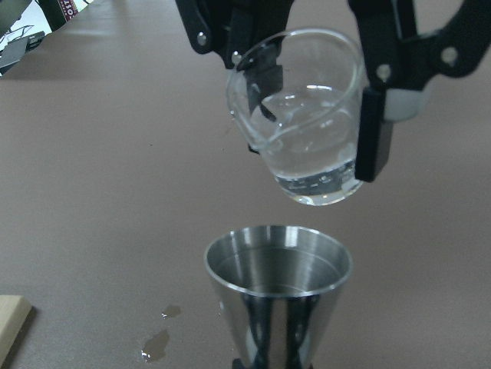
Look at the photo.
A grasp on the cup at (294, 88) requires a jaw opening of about 4.7 cm.
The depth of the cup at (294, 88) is 13.9 cm.
